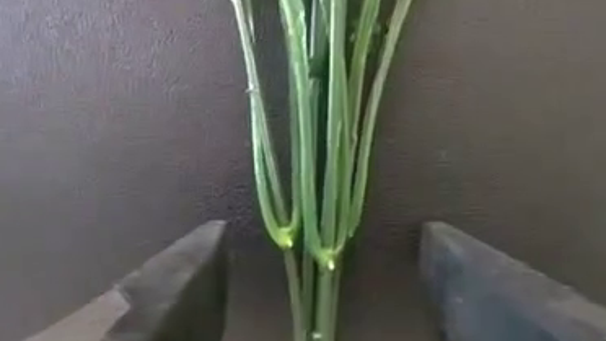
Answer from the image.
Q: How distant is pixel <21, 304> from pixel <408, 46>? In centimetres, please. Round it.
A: About 10 cm.
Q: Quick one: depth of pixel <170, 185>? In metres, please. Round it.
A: About 0.11 m.
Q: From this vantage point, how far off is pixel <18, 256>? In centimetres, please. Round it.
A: About 12 cm.
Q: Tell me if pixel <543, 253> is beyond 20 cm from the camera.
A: No.
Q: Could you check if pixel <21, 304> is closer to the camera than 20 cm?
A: Yes.
